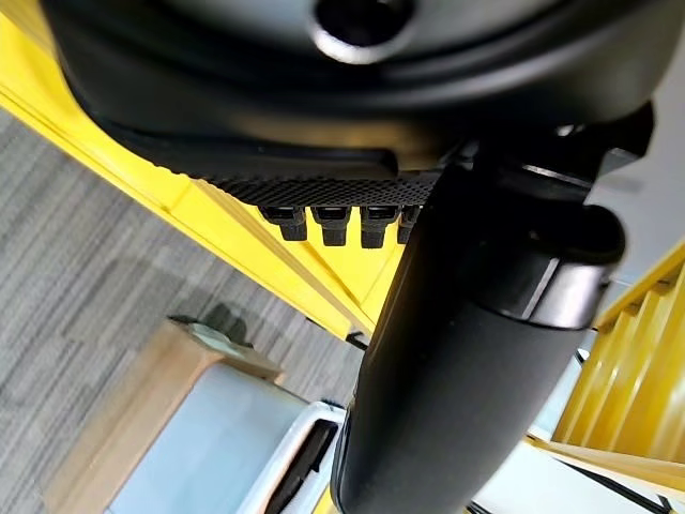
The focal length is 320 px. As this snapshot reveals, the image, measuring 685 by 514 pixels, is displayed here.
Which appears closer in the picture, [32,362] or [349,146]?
[349,146]

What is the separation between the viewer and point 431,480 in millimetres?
64

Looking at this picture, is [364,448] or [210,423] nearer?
[364,448]

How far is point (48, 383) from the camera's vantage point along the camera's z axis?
0.67 meters

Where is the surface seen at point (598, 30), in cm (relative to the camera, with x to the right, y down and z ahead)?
(2.8, -2.8, 3.7)

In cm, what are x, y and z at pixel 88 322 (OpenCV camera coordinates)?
(-58.3, 10.5, 69.3)

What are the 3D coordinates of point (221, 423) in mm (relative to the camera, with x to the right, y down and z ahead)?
(-291, 316, 682)

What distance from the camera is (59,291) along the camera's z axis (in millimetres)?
628

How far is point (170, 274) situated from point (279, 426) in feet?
1.52

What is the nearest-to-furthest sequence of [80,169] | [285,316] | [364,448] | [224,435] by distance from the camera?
1. [364,448]
2. [80,169]
3. [224,435]
4. [285,316]

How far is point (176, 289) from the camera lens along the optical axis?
2.720 ft

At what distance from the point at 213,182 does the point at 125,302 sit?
83.7 centimetres

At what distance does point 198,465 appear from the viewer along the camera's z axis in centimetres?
65.6

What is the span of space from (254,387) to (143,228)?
0.42 meters

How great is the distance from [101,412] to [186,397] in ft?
0.75

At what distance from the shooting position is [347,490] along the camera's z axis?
75mm

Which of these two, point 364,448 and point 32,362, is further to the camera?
point 32,362

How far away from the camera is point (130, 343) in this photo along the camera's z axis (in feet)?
2.58

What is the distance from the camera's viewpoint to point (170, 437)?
70.9cm

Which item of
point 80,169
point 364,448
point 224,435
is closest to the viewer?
point 364,448

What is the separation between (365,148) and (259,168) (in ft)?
0.07

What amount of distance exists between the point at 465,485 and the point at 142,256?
0.84 metres

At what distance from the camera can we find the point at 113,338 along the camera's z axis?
0.75 meters
